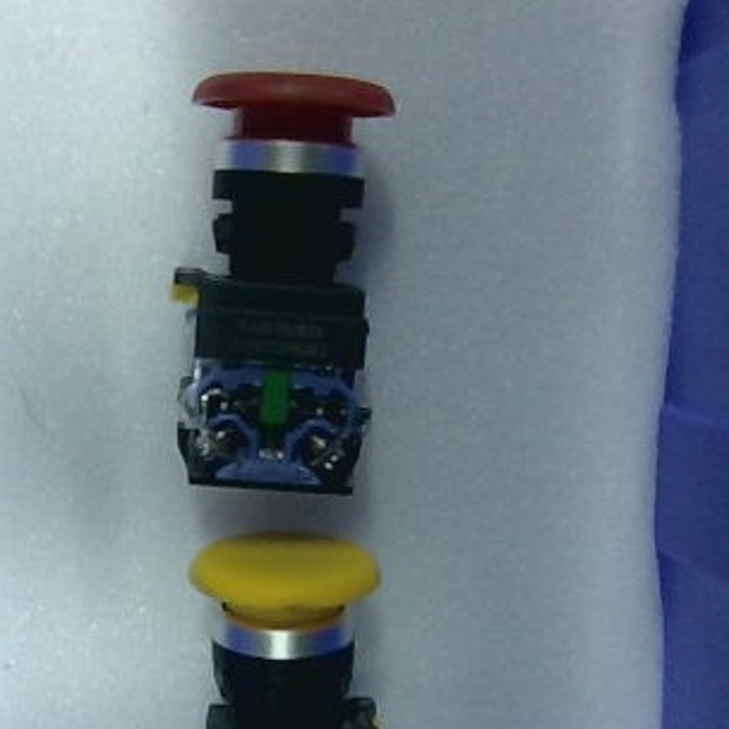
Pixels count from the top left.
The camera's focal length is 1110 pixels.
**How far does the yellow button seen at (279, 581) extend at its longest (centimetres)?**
3.7 centimetres

